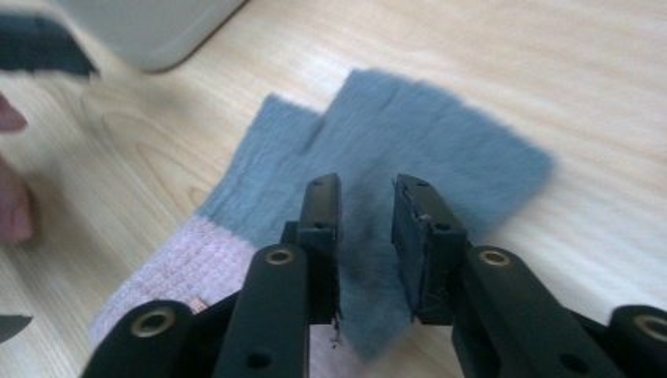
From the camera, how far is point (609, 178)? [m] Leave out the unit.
0.137
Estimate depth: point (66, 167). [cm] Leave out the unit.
19.6
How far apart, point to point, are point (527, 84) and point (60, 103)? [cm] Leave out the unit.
27.5
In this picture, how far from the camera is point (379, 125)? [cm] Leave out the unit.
14.2
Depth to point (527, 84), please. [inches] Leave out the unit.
6.3
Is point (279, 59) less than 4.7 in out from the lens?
No.
